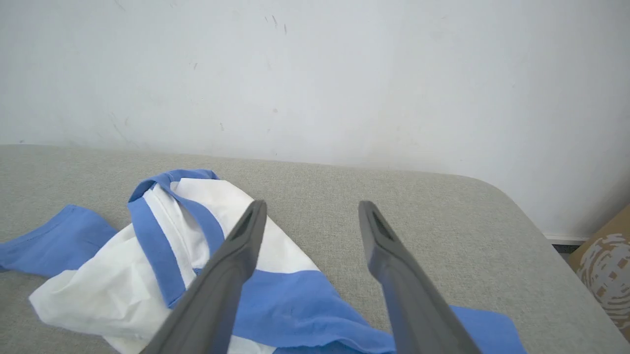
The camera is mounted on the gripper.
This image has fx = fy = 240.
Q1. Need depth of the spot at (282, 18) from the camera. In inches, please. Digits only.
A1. 16.0

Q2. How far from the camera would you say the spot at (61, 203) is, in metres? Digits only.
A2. 0.304

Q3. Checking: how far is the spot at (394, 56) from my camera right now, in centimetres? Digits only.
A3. 43.0

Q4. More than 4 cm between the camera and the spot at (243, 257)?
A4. Yes.

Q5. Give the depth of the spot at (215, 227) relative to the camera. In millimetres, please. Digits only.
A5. 212

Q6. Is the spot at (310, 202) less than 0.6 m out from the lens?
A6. Yes.

